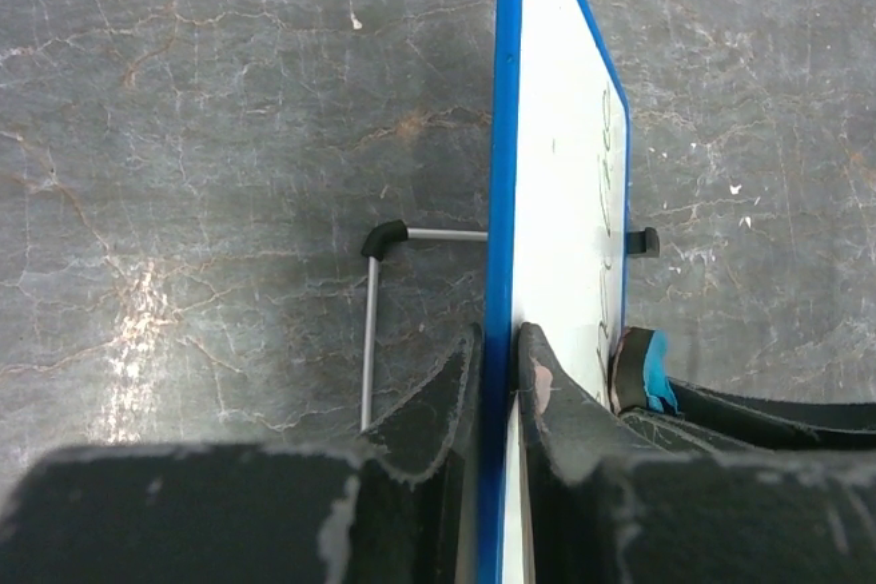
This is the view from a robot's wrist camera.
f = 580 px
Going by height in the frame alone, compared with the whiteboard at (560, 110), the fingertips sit lower.
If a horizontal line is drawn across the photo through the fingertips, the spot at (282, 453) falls below it.
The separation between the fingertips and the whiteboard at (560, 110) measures 0.075 metres.
